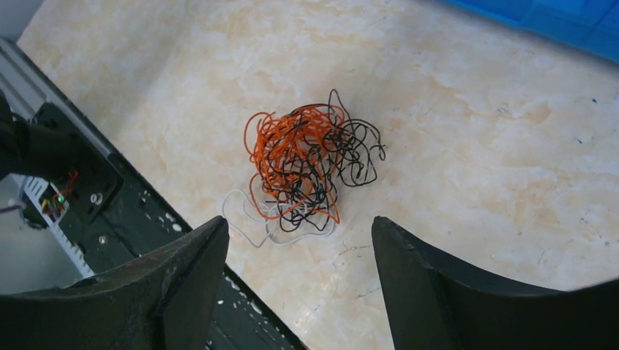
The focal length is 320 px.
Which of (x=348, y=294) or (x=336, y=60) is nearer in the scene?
(x=348, y=294)

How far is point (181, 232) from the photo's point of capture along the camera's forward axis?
34.3 cm

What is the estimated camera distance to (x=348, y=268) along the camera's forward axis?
281 mm

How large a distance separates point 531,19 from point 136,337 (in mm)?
304

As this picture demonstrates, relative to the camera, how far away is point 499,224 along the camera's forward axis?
250 millimetres

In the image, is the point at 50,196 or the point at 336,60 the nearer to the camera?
the point at 336,60

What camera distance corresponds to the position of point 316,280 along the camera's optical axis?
0.289 metres

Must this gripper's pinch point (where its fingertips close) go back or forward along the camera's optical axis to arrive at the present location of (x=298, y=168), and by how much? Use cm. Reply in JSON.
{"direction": "forward", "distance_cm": 14.0}

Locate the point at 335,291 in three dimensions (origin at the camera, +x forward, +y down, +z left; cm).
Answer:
(28.2, 10.2, -2.3)

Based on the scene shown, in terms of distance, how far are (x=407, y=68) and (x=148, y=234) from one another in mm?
327

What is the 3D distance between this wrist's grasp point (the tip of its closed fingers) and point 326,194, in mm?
147

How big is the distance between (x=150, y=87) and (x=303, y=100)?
8.27 inches

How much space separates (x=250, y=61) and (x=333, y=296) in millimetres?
262

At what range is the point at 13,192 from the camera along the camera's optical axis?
44.0 centimetres

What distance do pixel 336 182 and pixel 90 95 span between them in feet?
1.214

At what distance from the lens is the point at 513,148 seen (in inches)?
10.06

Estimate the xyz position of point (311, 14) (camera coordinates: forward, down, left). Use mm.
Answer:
(338, -176, -2)

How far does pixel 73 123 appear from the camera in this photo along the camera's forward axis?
0.426 m

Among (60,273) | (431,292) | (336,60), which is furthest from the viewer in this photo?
(60,273)

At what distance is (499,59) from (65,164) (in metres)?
0.490

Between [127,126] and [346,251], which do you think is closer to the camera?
[346,251]

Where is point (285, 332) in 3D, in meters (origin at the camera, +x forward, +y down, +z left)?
(0.289, 0.143, 0.022)

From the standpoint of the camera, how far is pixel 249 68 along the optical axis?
0.353 m

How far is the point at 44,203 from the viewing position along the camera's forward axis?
0.412m

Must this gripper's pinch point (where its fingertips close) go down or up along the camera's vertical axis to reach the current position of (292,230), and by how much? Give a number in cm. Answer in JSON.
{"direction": "down", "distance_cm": 3.1}

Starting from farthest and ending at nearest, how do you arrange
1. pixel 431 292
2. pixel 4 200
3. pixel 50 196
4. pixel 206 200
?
pixel 4 200 > pixel 50 196 > pixel 206 200 > pixel 431 292

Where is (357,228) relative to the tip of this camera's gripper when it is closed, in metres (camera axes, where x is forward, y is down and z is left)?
(0.136, 0.026, -0.047)
